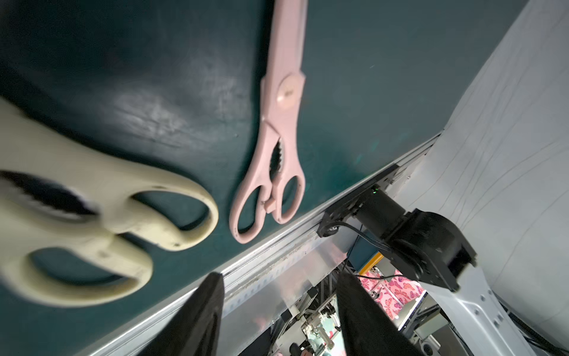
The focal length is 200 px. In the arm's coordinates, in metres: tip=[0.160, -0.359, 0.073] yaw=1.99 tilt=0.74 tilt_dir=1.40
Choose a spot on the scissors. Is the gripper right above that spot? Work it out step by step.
Scissors: at (283, 80)
Going straight down, the gripper lands at: (221, 192)
Offset right in the picture ≈ 0.043 m
Offset up in the picture ≈ 0.060 m
Picture right, in the arm's axes = (cos(yaw), sin(yaw)) = (cos(1.99), sin(1.99)) = (-0.407, 0.913)
Picture up, in the arm's axes = (-sin(yaw), cos(yaw)) = (-0.913, -0.407)
Move = offset right * picture right + offset up * picture up = 0.043 * (-0.407, 0.913) + 0.060 * (-0.913, -0.407) = (-0.072, 0.015) m
Goal = tip + move = (0.160, -0.359) + (-0.072, 0.015) = (0.088, -0.344) m
Distance to move = sqrt((-0.072)^2 + 0.015^2) = 0.074 m
Lined up (within 0.02 m)? 0.074 >= 0.02, so no
